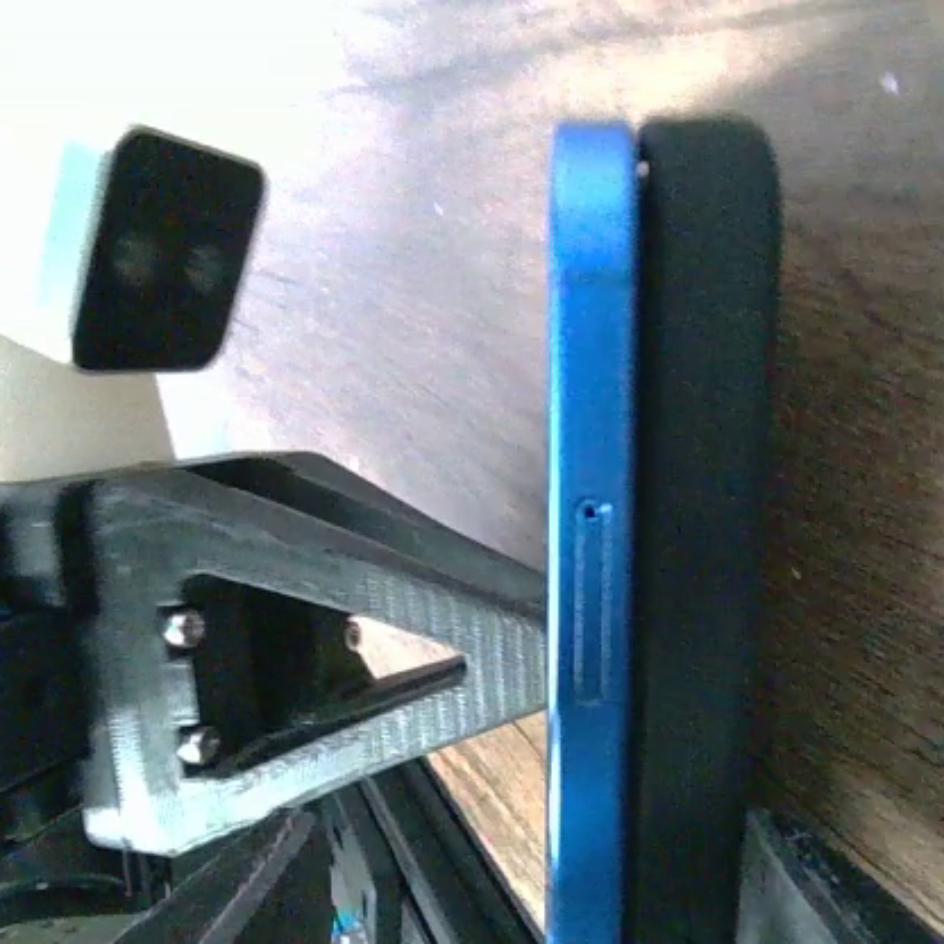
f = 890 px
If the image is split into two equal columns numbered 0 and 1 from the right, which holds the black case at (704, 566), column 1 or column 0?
Column 0.

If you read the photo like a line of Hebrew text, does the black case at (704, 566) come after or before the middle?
Before.

